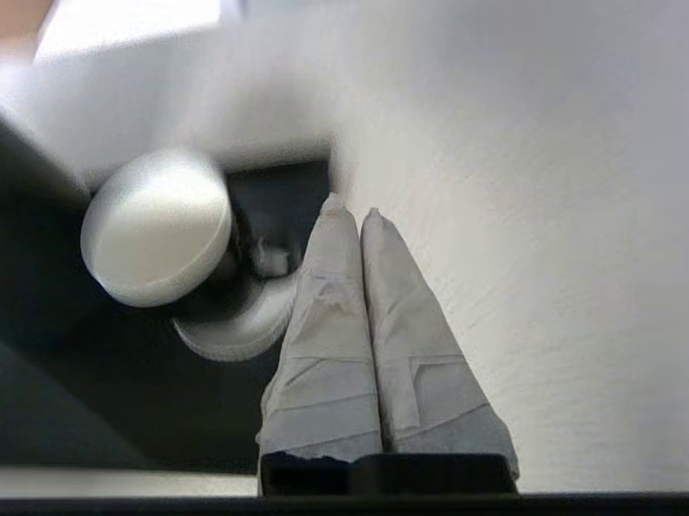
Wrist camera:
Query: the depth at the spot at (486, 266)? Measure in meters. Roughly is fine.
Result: About 0.31 m from the camera.
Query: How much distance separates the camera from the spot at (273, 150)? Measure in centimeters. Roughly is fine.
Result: 39 cm.
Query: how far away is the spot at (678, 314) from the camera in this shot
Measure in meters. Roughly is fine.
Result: 0.27 m or so.
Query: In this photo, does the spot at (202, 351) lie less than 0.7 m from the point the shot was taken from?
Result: yes
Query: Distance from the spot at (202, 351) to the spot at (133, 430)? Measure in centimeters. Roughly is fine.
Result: roughly 7 cm
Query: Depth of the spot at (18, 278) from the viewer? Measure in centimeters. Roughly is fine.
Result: The depth is 30 cm.
